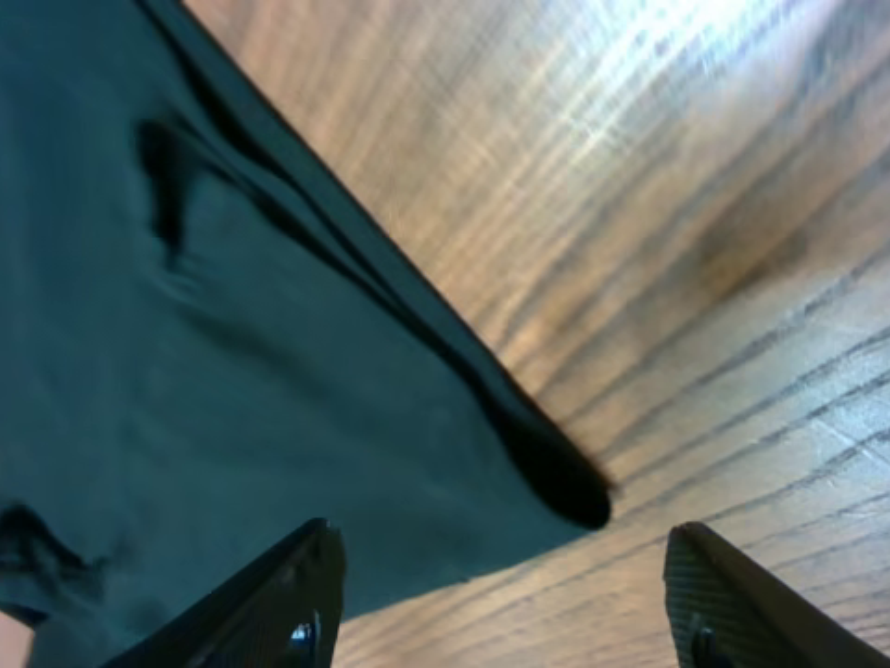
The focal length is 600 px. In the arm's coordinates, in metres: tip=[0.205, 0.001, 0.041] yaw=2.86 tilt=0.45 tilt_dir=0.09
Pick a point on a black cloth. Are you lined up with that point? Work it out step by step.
Black cloth: at (204, 377)
Where the gripper would land: (601, 368)
Offset right in the image ≈ -0.134 m
Offset up in the image ≈ -0.046 m
Image right, in the arm's axes = (cos(yaw), sin(yaw)) = (cos(2.86), sin(2.86)) = (-0.961, 0.278)
Image up, in the arm's axes = (-sin(yaw), cos(yaw)) = (-0.278, -0.961)
Move = offset right * image right + offset up * image up = -0.134 * (-0.961, 0.278) + (-0.046) * (-0.278, -0.961) = (0.142, 0.007) m
Goal = tip + move = (0.205, 0.001) + (0.142, 0.007) = (0.347, 0.008) m
Length of the move = sqrt(0.142^2 + 0.007^2) = 0.142 m
Lined up (within 0.02 m)? 0.142 >= 0.02, so no
